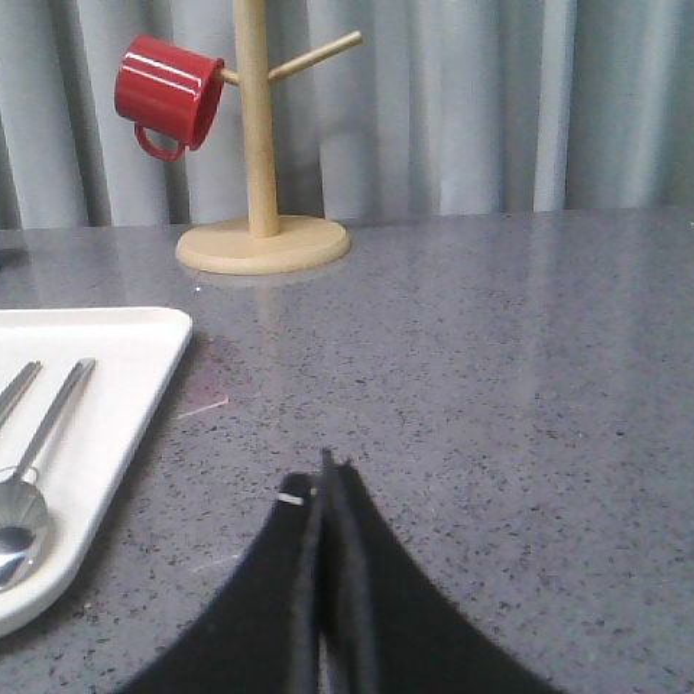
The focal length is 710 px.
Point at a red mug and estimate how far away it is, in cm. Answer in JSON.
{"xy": [168, 86], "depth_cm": 53.5}
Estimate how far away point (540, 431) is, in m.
0.318
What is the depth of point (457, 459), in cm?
30.2
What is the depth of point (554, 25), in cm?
61.9
